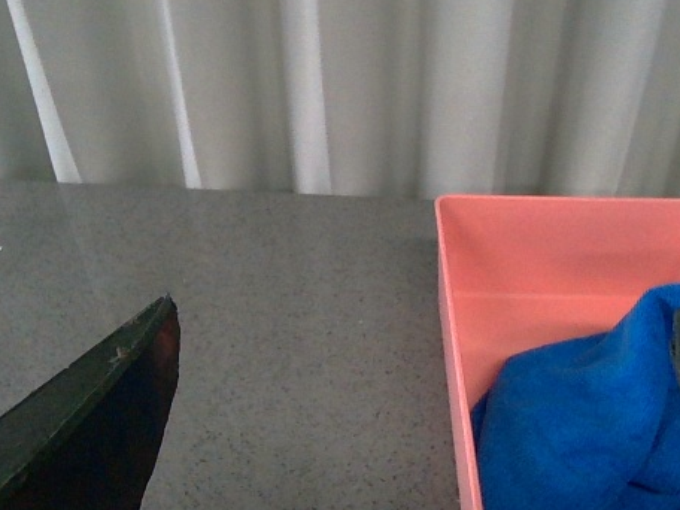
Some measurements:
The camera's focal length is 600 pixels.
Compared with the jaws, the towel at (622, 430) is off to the right.
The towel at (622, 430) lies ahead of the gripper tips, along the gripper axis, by 154 mm.
